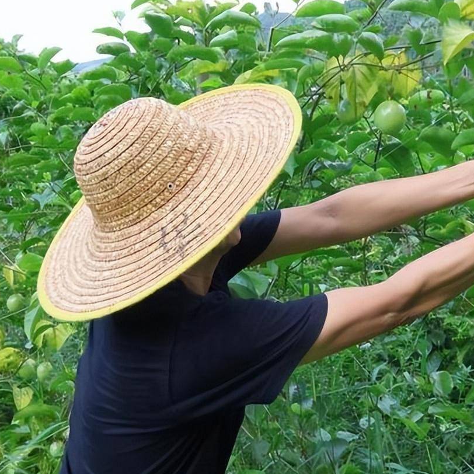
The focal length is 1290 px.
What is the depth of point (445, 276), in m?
1.82
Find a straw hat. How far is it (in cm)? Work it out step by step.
Position in the image: (161, 192)
Edge pixels: (42, 303), (279, 87)
Size in the image = sqrt((279 - 42)^2 + (303 - 87)^2) = 321 px
Physical size: about 45.4 cm
Depth = focal length * physical size / size in the image = 1290 * 45.4 / 321 = 182.4 cm
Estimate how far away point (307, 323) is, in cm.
182.3
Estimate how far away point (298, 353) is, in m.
1.82
